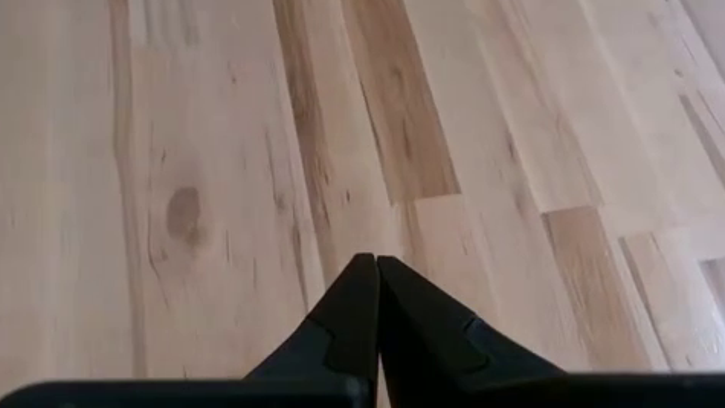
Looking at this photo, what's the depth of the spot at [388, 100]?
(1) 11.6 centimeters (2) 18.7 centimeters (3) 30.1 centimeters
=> (3)
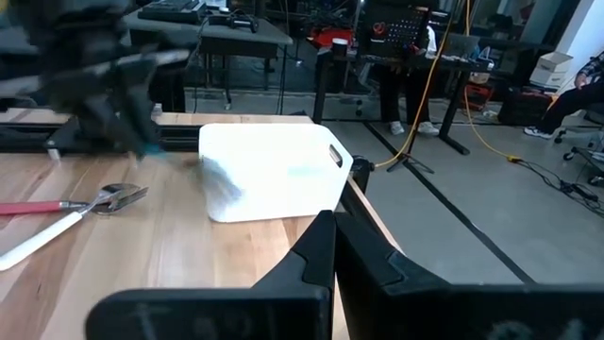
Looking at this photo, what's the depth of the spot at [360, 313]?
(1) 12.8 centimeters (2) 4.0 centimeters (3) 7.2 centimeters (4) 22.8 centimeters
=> (3)
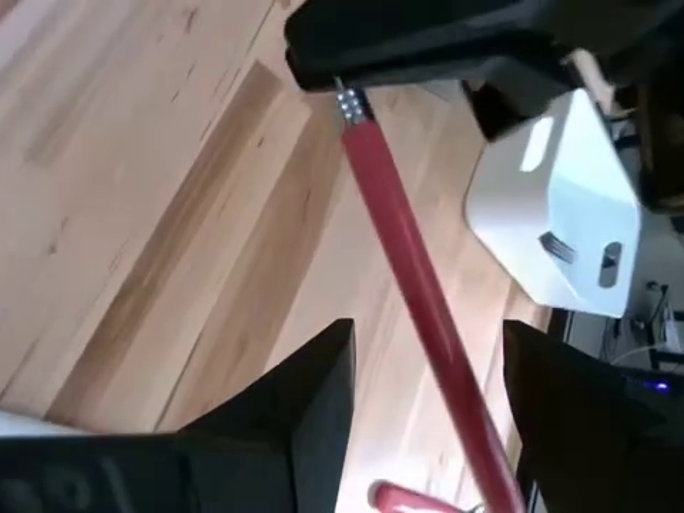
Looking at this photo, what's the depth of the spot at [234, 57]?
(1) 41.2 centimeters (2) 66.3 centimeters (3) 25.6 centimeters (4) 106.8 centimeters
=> (3)
